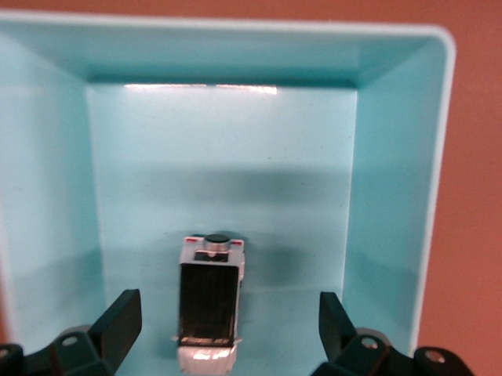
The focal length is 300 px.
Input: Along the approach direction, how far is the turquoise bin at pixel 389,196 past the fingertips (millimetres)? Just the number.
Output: 47
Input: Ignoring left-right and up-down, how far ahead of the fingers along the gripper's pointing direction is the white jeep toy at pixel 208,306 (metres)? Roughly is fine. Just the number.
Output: 0.05
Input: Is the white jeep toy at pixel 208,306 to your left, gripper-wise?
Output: Yes
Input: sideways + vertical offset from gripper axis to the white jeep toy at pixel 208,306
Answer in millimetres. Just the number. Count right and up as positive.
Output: -21, -33
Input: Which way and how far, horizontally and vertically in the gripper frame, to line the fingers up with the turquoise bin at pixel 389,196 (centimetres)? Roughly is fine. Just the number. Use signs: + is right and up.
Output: 10, 5
